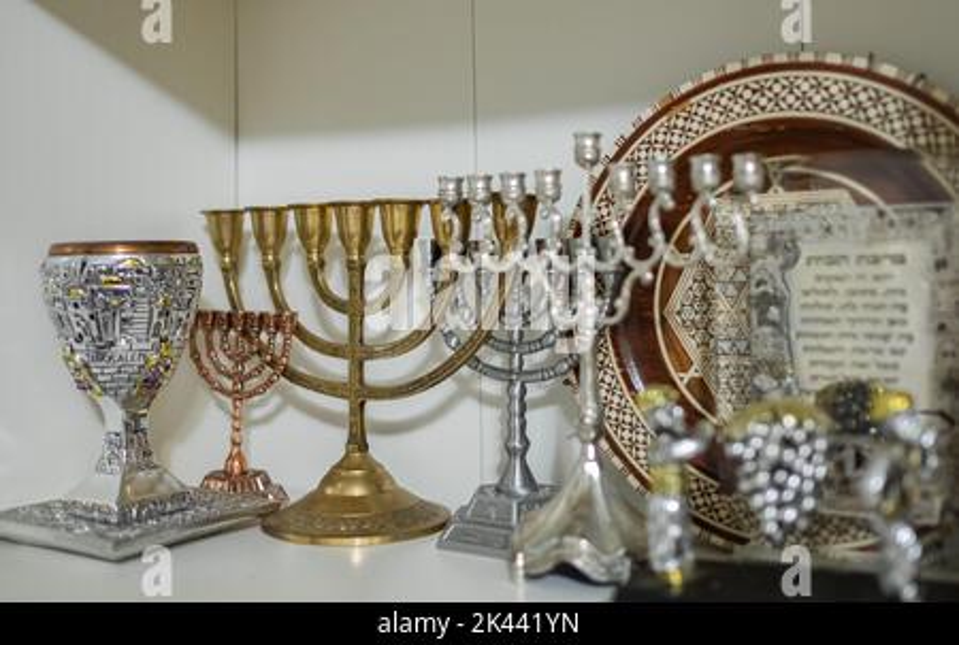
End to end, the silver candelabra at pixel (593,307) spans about 20.6 cm.
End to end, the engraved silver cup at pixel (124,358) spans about 15.4 cm.
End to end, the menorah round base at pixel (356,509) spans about 10.3 cm.
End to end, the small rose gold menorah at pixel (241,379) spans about 11.0 cm.
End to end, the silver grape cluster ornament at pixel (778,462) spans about 6.5 cm.
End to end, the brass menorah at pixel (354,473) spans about 19.3 cm.
